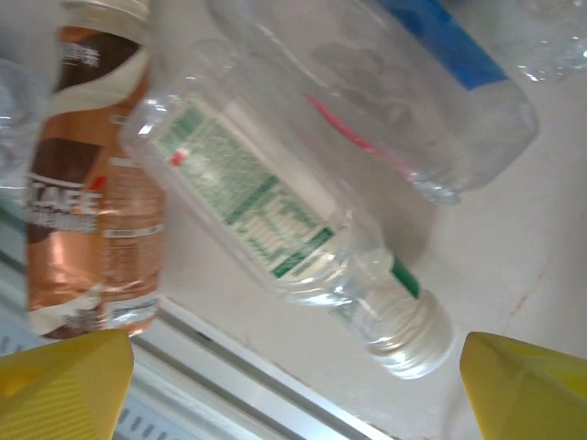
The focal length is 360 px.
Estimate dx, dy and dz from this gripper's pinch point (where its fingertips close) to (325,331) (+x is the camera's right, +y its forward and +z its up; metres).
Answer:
(0.018, 0.116, -0.031)

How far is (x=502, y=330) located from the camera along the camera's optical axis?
7.64 inches

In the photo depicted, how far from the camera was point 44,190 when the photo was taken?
0.145m

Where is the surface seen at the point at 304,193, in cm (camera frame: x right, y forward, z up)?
(0.5, 12.4, 0.9)

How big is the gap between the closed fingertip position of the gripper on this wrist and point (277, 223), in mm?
47

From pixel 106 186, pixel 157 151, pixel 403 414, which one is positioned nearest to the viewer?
pixel 157 151

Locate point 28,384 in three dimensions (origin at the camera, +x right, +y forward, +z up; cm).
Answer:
(-4.8, 6.5, -3.0)

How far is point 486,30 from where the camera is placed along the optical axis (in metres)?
0.152

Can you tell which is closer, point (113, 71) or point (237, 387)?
point (113, 71)

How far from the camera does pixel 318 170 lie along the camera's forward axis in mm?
130

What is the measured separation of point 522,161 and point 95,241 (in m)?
0.193

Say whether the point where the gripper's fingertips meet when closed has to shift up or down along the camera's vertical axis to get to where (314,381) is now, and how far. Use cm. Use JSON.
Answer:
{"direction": "down", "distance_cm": 6.7}

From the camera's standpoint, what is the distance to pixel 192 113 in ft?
0.392

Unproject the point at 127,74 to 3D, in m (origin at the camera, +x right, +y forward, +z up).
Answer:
(-0.070, 0.152, 0.062)

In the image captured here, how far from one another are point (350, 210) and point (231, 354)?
142mm

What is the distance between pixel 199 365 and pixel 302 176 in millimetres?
167

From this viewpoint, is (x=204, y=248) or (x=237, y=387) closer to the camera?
(x=204, y=248)

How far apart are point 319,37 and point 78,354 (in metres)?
0.153

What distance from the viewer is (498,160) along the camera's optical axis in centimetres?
12.7

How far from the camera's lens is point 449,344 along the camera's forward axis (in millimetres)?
158

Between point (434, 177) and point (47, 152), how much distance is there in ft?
0.499

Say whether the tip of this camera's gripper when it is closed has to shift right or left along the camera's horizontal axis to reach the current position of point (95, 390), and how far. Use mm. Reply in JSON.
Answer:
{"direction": "left", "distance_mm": 44}

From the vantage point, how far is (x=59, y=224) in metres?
0.146

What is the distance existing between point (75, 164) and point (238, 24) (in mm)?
95

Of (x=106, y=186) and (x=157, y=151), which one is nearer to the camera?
(x=157, y=151)

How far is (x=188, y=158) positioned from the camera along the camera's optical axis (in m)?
0.122

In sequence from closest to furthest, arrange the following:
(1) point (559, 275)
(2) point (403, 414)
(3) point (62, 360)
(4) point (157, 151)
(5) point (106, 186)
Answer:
(3) point (62, 360), (4) point (157, 151), (5) point (106, 186), (1) point (559, 275), (2) point (403, 414)
